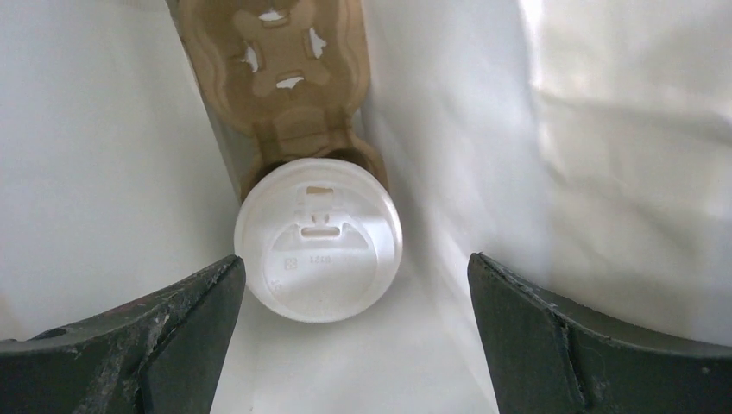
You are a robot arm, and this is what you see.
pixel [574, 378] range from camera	7.5 cm.
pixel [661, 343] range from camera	6.6 cm.
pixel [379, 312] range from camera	22.7 cm.
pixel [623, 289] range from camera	8.0 cm.
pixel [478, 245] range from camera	14.7 cm.
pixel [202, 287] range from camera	10.8 cm.
